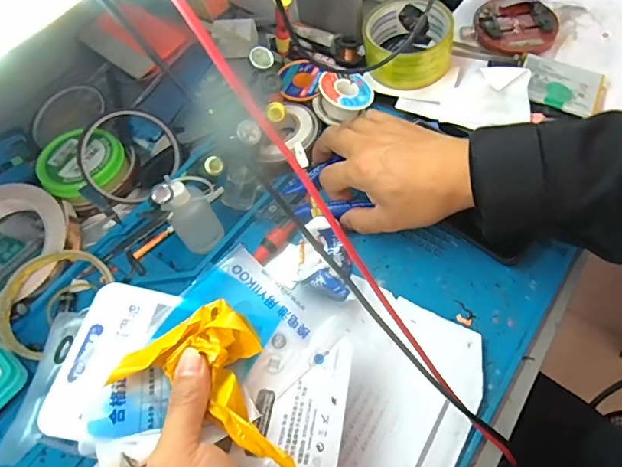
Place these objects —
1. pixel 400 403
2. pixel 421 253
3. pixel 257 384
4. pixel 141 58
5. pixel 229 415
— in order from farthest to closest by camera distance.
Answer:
pixel 141 58
pixel 421 253
pixel 400 403
pixel 257 384
pixel 229 415

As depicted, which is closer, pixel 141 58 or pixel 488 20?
pixel 488 20

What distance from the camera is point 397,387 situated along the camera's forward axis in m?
0.345

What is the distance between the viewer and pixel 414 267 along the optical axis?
392 millimetres

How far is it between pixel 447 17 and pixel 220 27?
0.836 ft

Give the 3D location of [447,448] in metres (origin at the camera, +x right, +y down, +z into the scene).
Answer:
(0.097, 0.150, 0.321)

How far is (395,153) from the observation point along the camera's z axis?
1.117ft

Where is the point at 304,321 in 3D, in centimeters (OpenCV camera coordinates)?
(-0.3, 6.1, 32.6)

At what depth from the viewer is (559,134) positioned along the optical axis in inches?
11.64

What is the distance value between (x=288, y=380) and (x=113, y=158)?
268mm

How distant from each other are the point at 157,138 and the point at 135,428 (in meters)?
0.279

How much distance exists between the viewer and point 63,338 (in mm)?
313

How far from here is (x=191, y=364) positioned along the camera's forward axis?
286mm

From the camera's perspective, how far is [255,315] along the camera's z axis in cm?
32.7

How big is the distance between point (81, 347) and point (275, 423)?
12.5 cm

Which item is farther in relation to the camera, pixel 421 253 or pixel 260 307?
pixel 421 253

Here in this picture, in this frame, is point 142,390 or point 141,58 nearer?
point 142,390

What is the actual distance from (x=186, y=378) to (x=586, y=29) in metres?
0.510

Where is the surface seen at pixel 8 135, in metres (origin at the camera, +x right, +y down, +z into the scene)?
(-0.307, -0.102, 0.512)

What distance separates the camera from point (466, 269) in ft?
1.259

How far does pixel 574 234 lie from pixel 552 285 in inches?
2.65

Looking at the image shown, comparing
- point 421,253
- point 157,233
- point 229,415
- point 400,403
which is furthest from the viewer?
point 157,233

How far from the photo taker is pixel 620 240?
300mm
